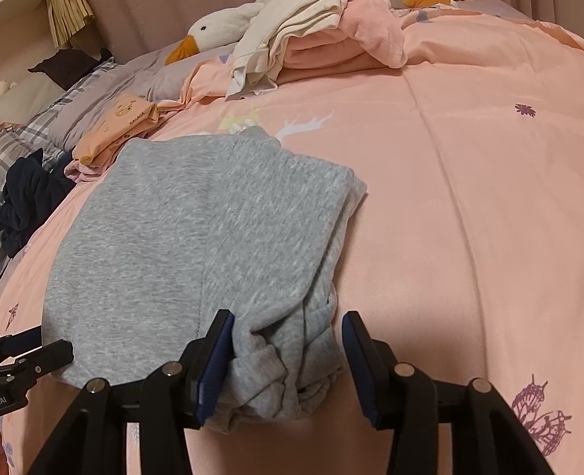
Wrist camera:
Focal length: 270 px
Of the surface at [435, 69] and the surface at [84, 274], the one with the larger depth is the surface at [435, 69].
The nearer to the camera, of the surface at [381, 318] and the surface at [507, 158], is the surface at [381, 318].
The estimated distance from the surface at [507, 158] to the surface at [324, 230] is 17.2 cm.
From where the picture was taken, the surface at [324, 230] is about 13.1 cm away.
